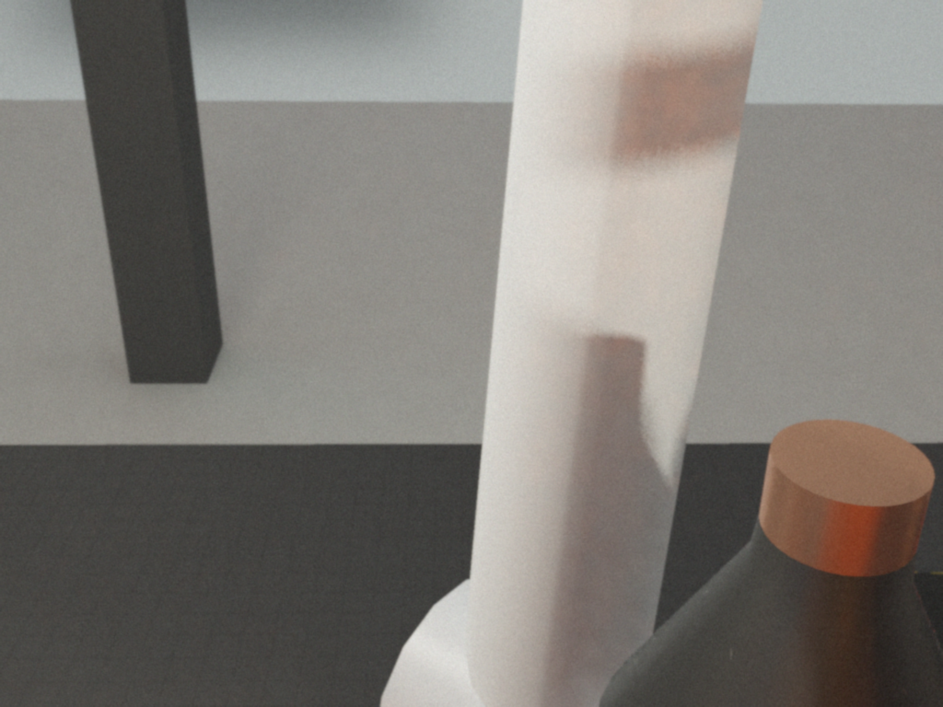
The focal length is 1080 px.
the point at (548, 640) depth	364mm
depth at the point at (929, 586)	638mm
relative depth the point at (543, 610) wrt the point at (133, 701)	-202mm
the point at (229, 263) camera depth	3045mm
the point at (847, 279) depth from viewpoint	2993mm
